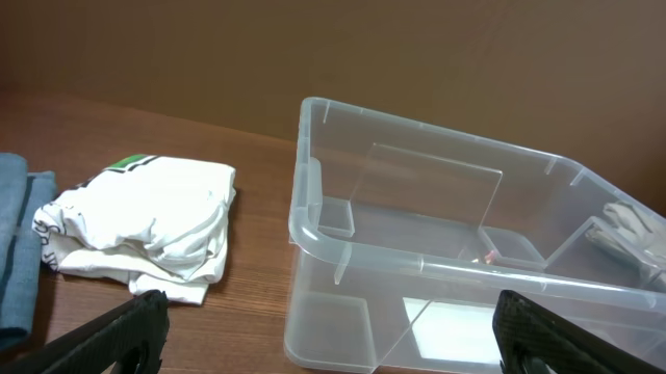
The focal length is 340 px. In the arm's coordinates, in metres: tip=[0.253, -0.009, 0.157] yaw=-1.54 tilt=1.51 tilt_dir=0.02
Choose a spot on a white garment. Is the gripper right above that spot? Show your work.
White garment: pixel (130, 229)
Going straight down, the gripper lands: below the picture
Offset right in the picture ~ -0.139 m
Offset up in the picture ~ 0.156 m
Picture right, in the arm's axes = (cos(yaw), sin(yaw)) = (cos(-1.54), sin(-1.54)) = (0.031, -1.000)
Picture up, in the arm's axes = (-sin(yaw), cos(yaw)) = (1.000, 0.031)
Move = offset right * picture right + offset up * picture up = -0.139 * (0.031, -1.000) + 0.156 * (1.000, 0.031) = (0.152, 0.144) m
Goal = tip + move = (0.253, -0.009) + (0.152, 0.144) = (0.405, 0.135) m
Distance to move = sqrt(0.152**2 + 0.144**2) = 0.209 m
Lined up (within 0.02 m)? 0.209 >= 0.02, so no
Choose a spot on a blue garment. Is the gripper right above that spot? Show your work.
Blue garment: pixel (26, 187)
Going straight down, the gripper lands: below the picture
Offset right in the picture ~ -0.255 m
Offset up in the picture ~ 0.199 m
Picture right, in the arm's axes = (cos(yaw), sin(yaw)) = (cos(-1.54), sin(-1.54)) = (0.031, -1.000)
Picture up, in the arm's axes = (-sin(yaw), cos(yaw)) = (1.000, 0.031)
Move = offset right * picture right + offset up * picture up = -0.255 * (0.031, -1.000) + 0.199 * (1.000, 0.031) = (0.191, 0.261) m
Goal = tip + move = (0.253, -0.009) + (0.191, 0.261) = (0.444, 0.252) m
Distance to move = sqrt(0.191**2 + 0.261**2) = 0.323 m
Lined up (within 0.02 m)? 0.323 >= 0.02, so no
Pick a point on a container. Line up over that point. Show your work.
Container: pixel (444, 216)
Going straight down, the gripper lands: below the picture
Offset right in the picture ~ 0.211 m
Offset up in the picture ~ 0.352 m
Picture right, in the arm's axes = (cos(yaw), sin(yaw)) = (cos(-1.54), sin(-1.54)) = (0.031, -1.000)
Picture up, in the arm's axes = (-sin(yaw), cos(yaw)) = (1.000, 0.031)
Move = offset right * picture right + offset up * picture up = 0.211 * (0.031, -1.000) + 0.352 * (1.000, 0.031) = (0.359, -0.200) m
Goal = tip + move = (0.253, -0.009) + (0.359, -0.200) = (0.612, -0.209) m
Distance to move = sqrt(0.359**2 + (-0.200)**2) = 0.411 m
Lined up before the move (within 0.02 m)? 0.411 >= 0.02, so no
